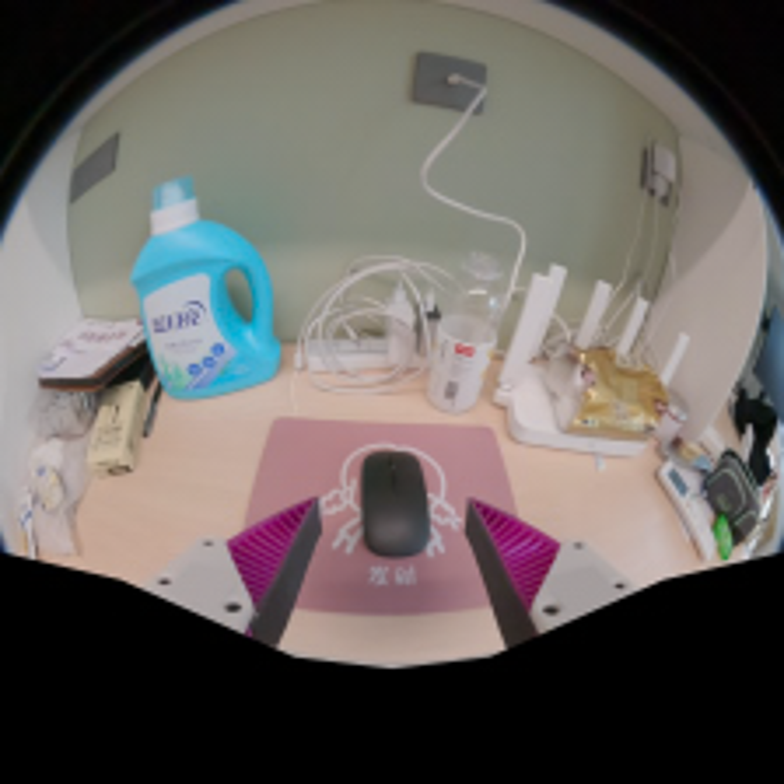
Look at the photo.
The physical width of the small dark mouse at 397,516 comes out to 5.3 cm.
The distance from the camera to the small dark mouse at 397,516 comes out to 23.6 cm.
